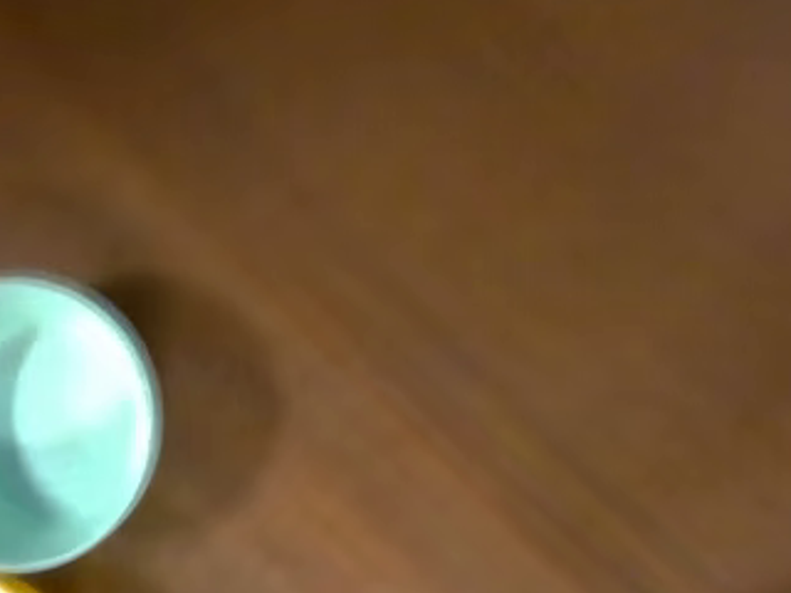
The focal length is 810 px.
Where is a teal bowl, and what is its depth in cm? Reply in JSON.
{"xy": [13, 418], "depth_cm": 38.0}
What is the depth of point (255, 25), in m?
0.374
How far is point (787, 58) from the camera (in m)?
0.358
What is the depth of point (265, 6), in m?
0.373
